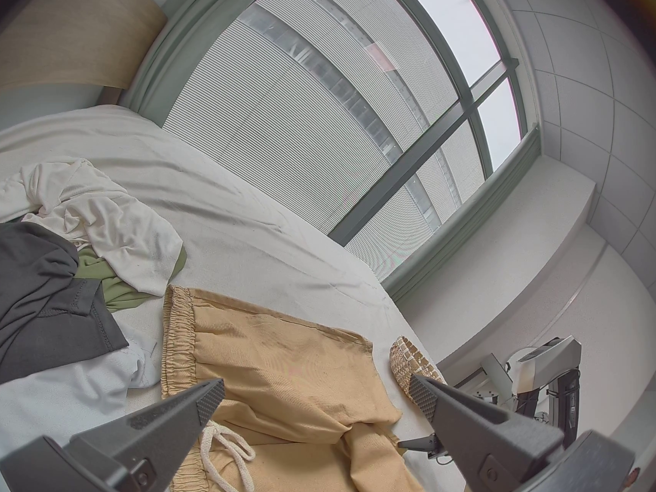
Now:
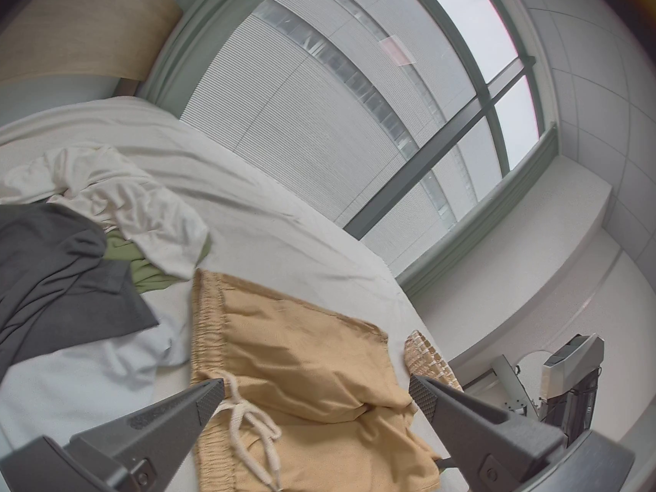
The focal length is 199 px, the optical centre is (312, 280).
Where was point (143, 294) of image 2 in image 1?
[115, 314]
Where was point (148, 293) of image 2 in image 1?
[119, 312]
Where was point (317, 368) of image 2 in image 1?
[289, 390]
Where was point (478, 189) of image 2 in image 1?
[462, 191]
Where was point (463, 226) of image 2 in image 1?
[448, 229]
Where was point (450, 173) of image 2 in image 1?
[434, 176]
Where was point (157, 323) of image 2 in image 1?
[127, 344]
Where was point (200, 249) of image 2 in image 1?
[174, 264]
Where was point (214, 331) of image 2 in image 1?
[183, 352]
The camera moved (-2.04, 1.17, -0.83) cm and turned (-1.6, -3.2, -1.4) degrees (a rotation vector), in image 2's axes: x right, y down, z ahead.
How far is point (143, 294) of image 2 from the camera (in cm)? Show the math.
Same point in image 1: (115, 314)
Lens distortion: too large to triangulate
Depth: about 18.4 cm
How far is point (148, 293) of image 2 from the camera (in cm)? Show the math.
Same point in image 1: (119, 312)
Lens distortion: too large to triangulate
Depth: about 19.1 cm
